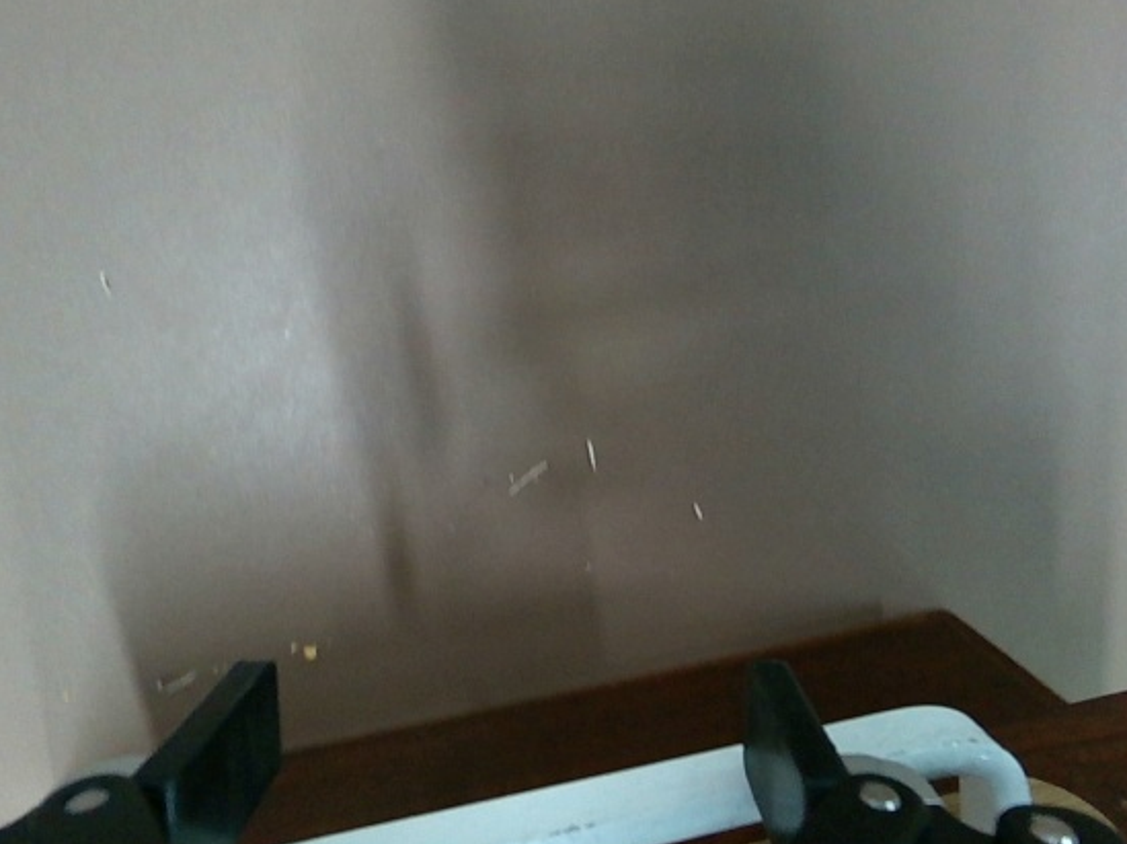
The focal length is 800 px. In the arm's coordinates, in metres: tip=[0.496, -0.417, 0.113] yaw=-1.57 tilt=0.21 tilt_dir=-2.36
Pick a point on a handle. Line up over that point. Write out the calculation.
Handle: pixel (616, 810)
Where the gripper would land: (482, 479)
Offset right in the image: about 0.017 m
Offset up in the image: about -0.010 m
Image right, in the arm's axes = (cos(yaw), sin(yaw)) = (cos(-1.57), sin(-1.57)) = (0.001, -1.000)
Image up, in the arm's axes = (-sin(yaw), cos(yaw)) = (1.000, 0.001)
Move = offset right * image right + offset up * image up = 0.017 * (0.001, -1.000) + (-0.010) * (1.000, 0.001) = (-0.010, -0.017) m
Target = tip + move = (0.496, -0.417) + (-0.010, -0.017) = (0.486, -0.434) m
Length of the move = sqrt((-0.010)^2 + (-0.017)^2) = 0.01972 m
Lined up before moving (within 0.02 m)? 0.01972 < 0.02, so yes
